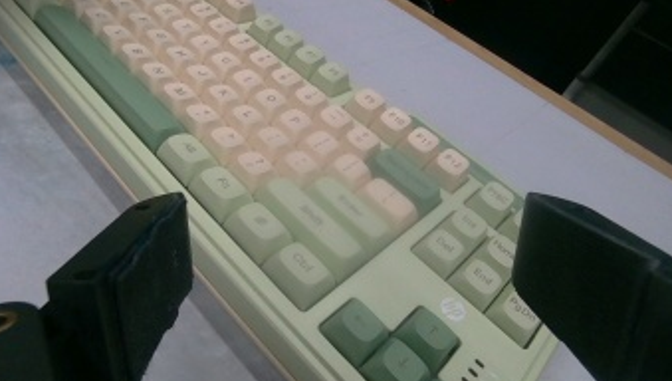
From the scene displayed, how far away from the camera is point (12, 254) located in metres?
0.152

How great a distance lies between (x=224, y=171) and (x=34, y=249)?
0.251ft

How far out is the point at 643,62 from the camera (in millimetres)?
1397

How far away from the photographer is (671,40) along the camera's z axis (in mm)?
1336

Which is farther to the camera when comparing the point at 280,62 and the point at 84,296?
the point at 280,62

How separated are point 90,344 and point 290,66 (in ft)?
0.702

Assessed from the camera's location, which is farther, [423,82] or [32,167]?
[423,82]

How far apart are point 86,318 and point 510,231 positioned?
183 millimetres

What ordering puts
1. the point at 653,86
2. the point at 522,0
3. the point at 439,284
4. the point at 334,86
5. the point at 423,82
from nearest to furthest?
1. the point at 439,284
2. the point at 334,86
3. the point at 423,82
4. the point at 653,86
5. the point at 522,0

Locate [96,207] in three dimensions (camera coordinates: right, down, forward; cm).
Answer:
(-10.2, 0.7, 17.8)

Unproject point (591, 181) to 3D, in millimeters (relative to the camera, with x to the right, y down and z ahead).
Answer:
(194, -7, 335)

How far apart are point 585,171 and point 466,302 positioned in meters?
0.230

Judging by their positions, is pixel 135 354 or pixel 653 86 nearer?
pixel 135 354

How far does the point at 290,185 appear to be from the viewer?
7.12 inches

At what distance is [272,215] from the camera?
16.8 cm

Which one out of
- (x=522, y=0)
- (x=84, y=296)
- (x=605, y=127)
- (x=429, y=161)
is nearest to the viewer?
(x=84, y=296)

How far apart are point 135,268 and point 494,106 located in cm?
36.0

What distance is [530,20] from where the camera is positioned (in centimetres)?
161.2

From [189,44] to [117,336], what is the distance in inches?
8.16

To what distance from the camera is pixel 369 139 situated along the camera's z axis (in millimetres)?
215

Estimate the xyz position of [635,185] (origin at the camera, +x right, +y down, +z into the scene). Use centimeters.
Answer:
(23.8, -0.4, 35.2)

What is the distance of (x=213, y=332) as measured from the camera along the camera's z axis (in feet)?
0.512

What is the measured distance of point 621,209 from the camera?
32.0 centimetres
